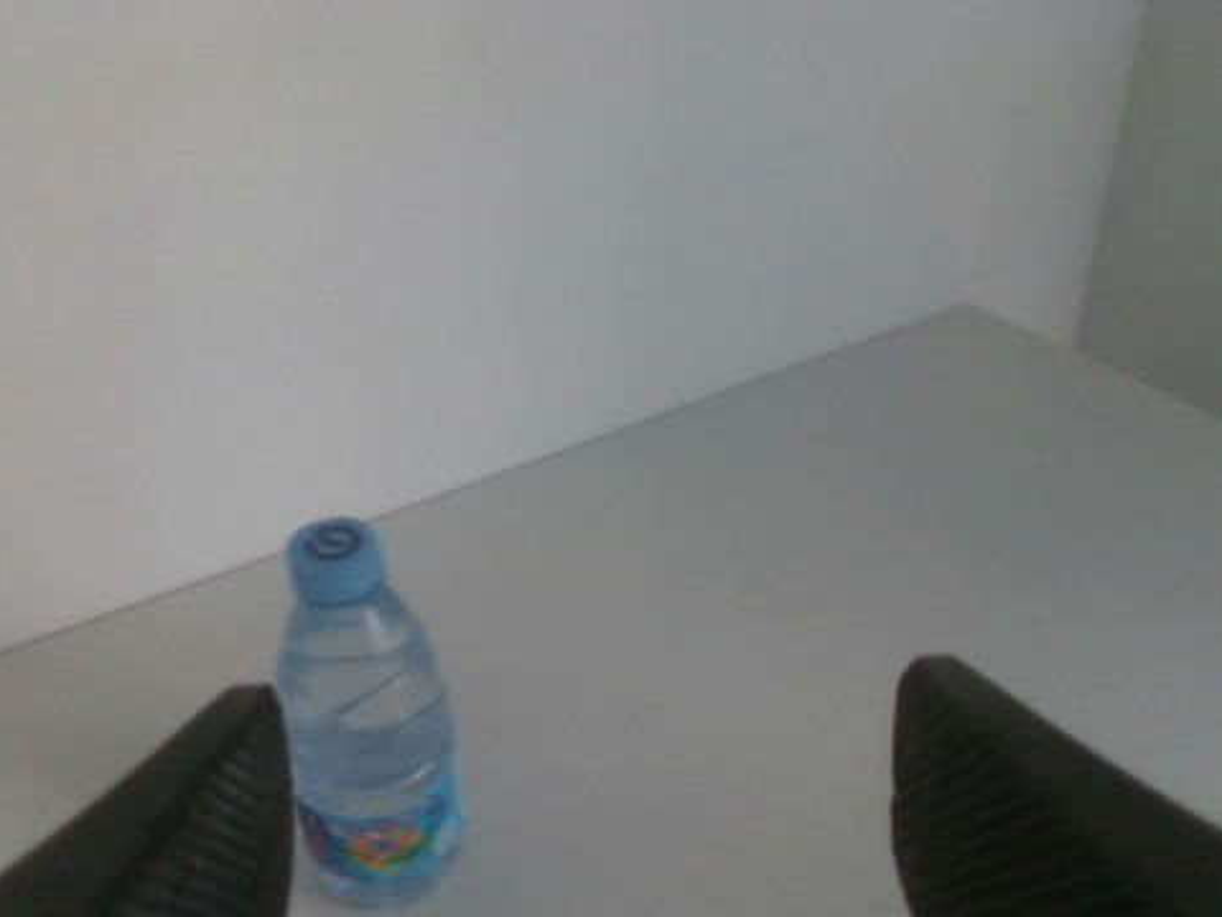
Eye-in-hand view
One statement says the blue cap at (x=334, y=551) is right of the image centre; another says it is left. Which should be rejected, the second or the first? the first
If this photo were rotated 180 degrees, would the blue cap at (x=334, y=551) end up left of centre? no
